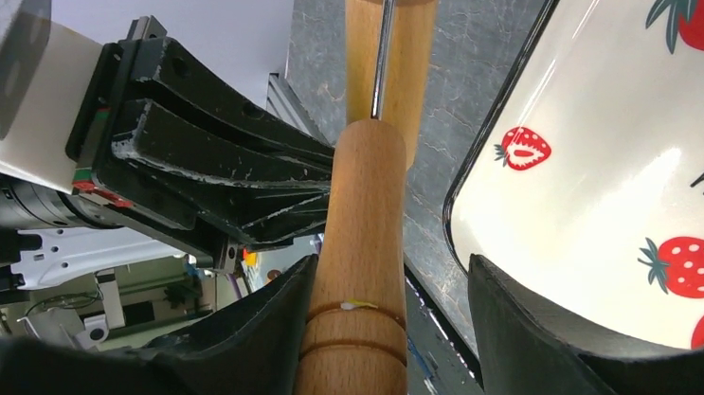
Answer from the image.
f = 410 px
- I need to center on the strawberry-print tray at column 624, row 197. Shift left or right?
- I'm going with right.
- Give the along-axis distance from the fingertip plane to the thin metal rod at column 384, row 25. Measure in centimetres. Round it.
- Approximately 9 centimetres.
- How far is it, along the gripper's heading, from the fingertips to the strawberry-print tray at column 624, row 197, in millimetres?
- About 72 millimetres along the axis.
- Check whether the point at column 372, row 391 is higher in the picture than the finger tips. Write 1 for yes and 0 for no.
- 0.
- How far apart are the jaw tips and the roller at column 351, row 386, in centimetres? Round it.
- About 6 centimetres.
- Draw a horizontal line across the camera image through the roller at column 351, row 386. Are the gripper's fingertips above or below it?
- In the camera image, the gripper's fingertips are above the roller at column 351, row 386.
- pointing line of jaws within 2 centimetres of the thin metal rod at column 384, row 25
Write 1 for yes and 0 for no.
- 0
